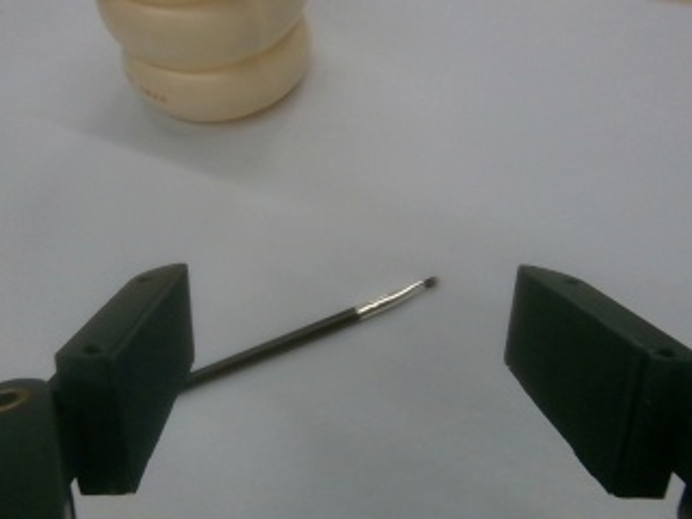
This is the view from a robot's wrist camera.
<question>What depth does the camera see the pen seen at (x=314, y=327) at? It may not be in the frame, in which case answer "N/A".</question>
<answer>7.2 in</answer>
<question>Depth of the surface at (x=589, y=120) minus depth of the surface at (x=256, y=349)?</question>
<answer>2.9 in</answer>
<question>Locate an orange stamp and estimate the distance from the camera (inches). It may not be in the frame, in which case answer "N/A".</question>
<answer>N/A</answer>
